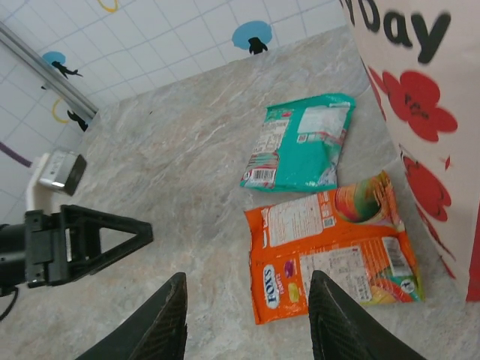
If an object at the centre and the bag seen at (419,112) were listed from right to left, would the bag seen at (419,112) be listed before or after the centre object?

before

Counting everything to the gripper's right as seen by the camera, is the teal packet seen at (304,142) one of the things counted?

yes

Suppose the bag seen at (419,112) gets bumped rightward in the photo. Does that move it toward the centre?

no

